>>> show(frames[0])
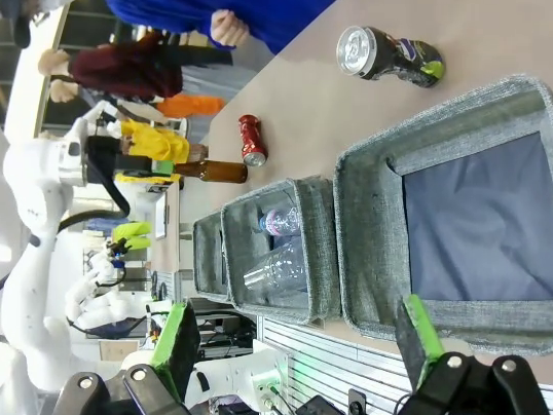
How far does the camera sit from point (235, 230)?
781mm.
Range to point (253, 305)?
702mm.
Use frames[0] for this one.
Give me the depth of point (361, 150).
427mm.
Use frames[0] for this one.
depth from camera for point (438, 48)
408mm.
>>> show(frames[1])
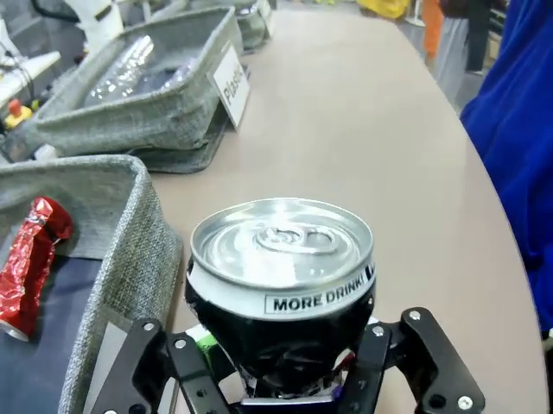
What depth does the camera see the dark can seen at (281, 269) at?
98mm.
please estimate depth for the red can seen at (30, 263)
196mm.
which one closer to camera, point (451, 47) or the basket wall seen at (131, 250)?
The basket wall seen at (131, 250).
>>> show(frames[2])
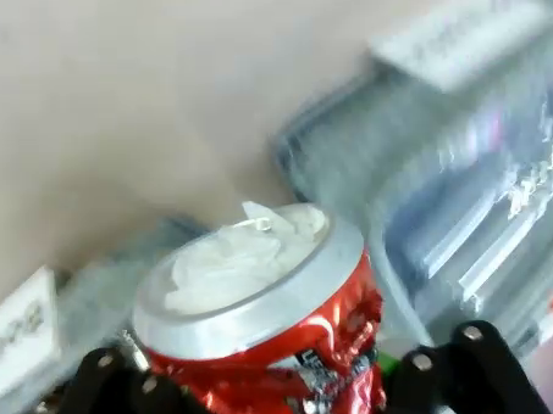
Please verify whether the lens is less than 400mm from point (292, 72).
Yes.
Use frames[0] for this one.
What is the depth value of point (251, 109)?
936mm.
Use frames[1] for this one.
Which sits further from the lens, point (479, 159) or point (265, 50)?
Point (265, 50).
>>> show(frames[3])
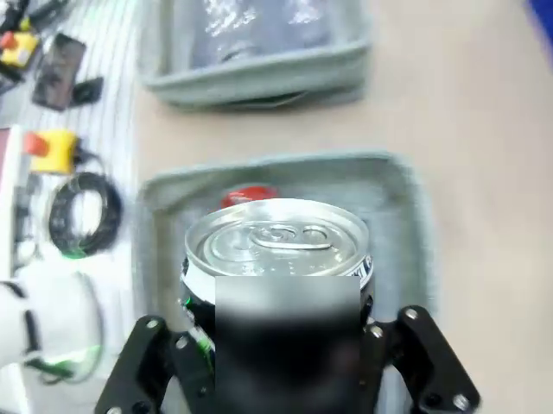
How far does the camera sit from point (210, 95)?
267mm.
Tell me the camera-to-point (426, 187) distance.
295mm.
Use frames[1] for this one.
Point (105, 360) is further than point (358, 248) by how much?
24mm.
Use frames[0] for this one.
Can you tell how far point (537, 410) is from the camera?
69mm.
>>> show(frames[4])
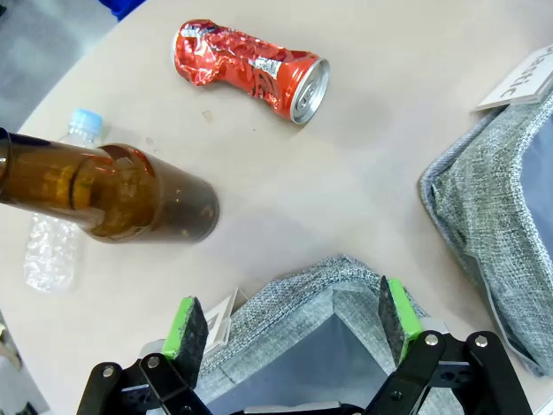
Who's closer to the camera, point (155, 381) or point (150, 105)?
Point (155, 381).
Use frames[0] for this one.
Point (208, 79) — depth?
2359mm.
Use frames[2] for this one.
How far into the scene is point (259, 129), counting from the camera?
278mm.
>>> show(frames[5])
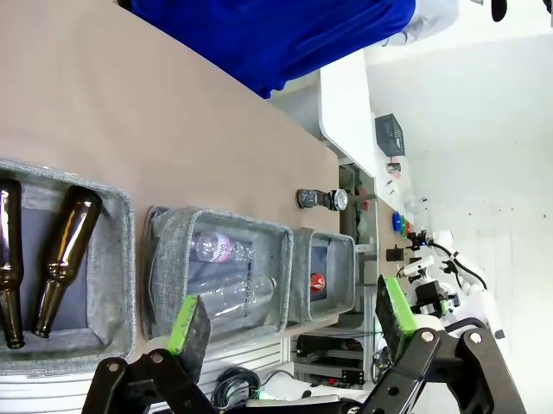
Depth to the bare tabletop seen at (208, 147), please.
600mm.
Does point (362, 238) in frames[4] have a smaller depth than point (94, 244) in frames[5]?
Yes.
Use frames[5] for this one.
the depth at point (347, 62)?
1437mm.
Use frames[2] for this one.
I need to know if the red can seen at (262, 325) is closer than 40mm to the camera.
No.
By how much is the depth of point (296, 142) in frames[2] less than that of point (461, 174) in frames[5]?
2664mm.
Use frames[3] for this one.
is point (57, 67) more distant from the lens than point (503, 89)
Yes.
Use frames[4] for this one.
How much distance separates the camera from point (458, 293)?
215mm.
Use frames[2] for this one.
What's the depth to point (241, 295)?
91mm.
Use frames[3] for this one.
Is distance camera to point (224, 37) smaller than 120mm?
No.
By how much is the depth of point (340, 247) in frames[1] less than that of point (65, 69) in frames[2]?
120mm.
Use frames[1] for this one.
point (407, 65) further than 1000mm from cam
No.
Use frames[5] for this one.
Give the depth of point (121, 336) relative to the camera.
356mm.
